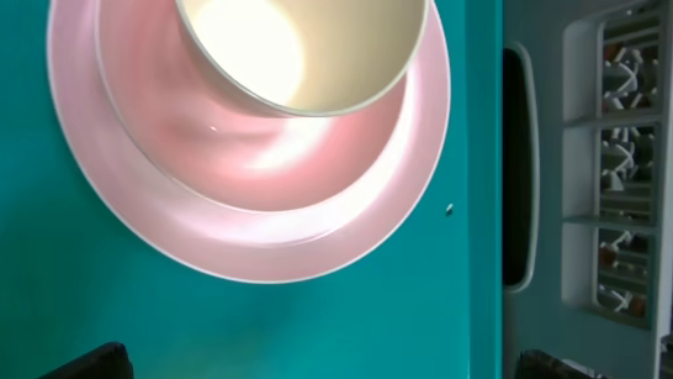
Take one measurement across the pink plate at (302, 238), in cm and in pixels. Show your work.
Real size ≈ 17.8 cm
Edge pixels: (67, 137), (440, 150)
Apparent size = √((440 − 67)² + (150 − 137)²) = 373 px
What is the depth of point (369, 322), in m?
0.24
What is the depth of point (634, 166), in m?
0.29
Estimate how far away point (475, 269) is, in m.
0.27
